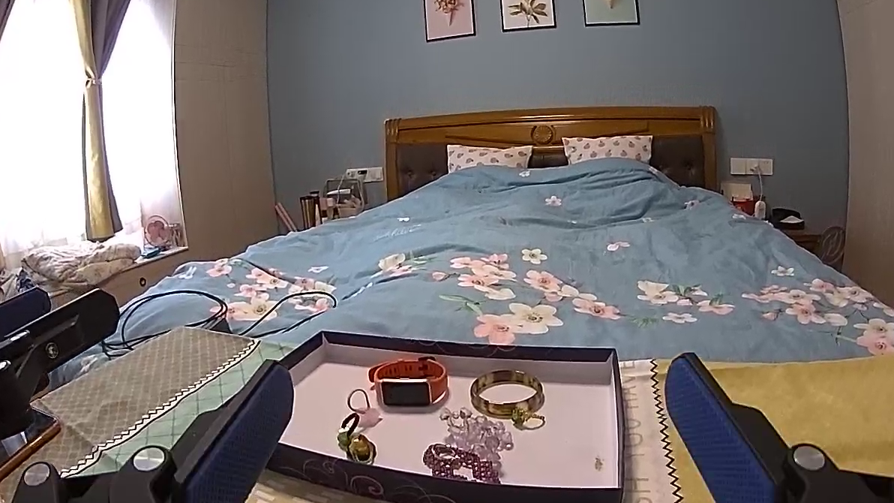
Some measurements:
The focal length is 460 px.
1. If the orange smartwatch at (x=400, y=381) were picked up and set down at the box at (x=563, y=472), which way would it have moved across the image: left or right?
right
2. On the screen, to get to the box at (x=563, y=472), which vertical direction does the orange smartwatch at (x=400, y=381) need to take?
down
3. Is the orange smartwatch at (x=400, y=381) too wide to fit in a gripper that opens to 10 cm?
Nope.
